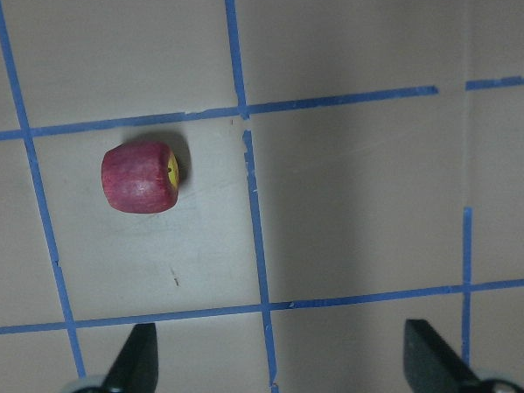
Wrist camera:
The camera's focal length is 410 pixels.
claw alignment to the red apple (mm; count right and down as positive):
-115, -46
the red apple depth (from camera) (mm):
385
